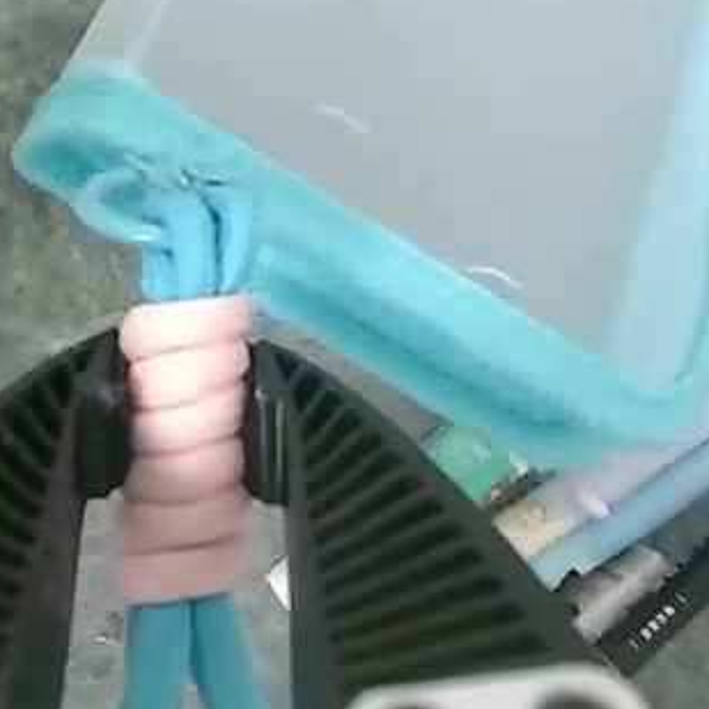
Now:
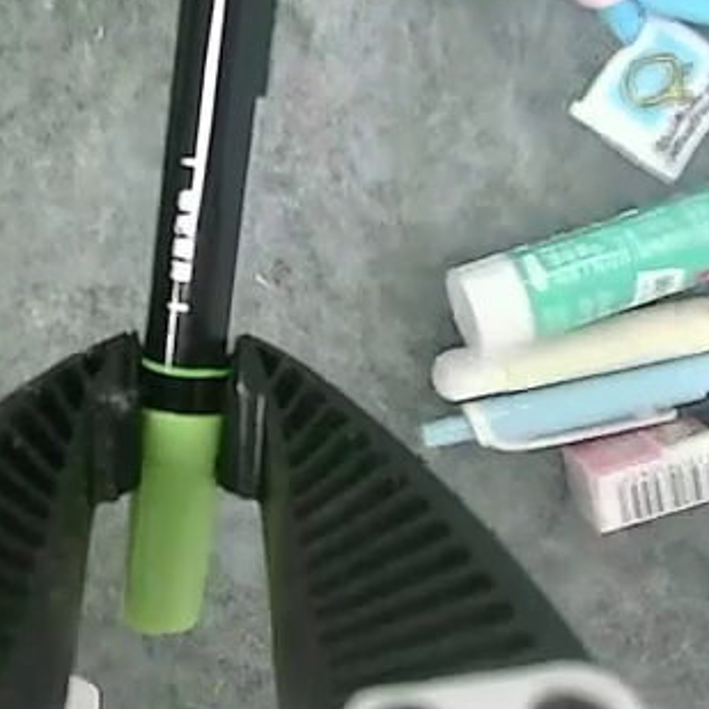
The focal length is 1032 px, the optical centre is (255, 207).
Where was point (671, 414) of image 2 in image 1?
hidden
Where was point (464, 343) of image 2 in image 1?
hidden
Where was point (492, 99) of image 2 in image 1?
hidden
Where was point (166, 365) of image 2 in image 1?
moved
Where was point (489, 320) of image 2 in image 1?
hidden
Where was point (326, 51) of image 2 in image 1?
hidden
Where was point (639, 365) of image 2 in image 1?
hidden
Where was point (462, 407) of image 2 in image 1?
hidden
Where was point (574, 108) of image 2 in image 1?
hidden
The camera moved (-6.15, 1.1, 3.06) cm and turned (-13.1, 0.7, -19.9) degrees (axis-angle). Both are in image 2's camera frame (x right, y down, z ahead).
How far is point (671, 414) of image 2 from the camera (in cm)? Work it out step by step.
Same point in image 1: hidden, so can't triangulate
Estimated depth ≈ 24.1 cm
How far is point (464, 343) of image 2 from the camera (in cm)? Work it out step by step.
Same point in image 1: hidden, so can't triangulate
Estimated depth ≈ 23.5 cm
